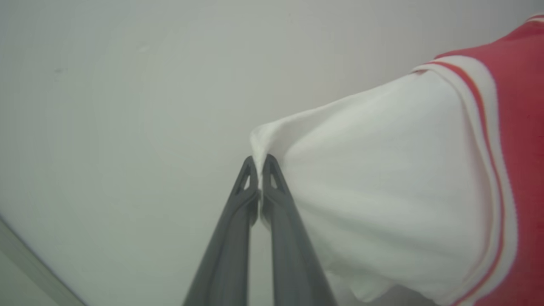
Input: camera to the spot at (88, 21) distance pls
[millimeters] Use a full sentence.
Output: The spot at (88, 21) sits 272 millimeters from the camera.
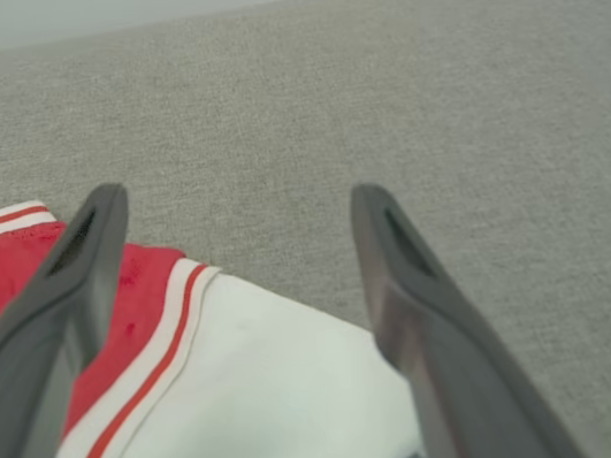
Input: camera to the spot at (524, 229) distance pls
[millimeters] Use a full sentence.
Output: The spot at (524, 229) sits 231 millimeters from the camera.
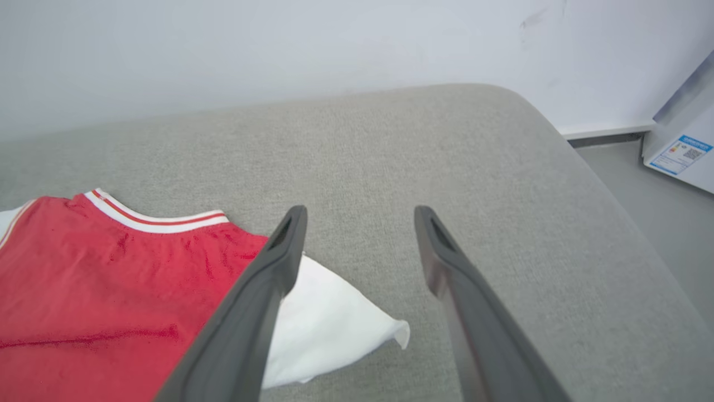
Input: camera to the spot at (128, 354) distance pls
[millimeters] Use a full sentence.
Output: The spot at (128, 354) sits 181 millimeters from the camera.
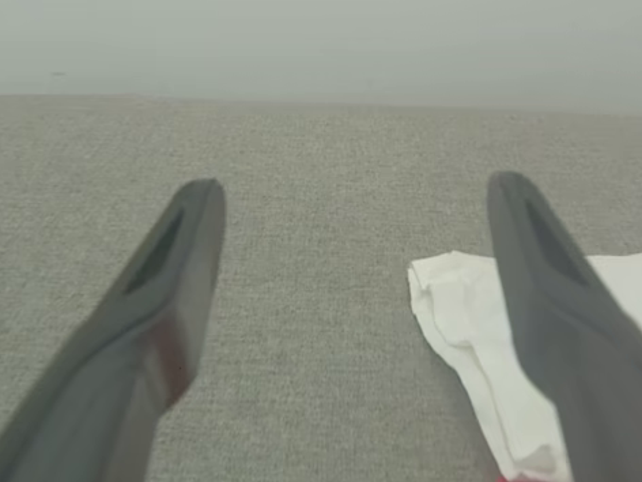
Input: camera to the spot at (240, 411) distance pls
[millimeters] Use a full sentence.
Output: The spot at (240, 411) sits 240 millimeters from the camera.
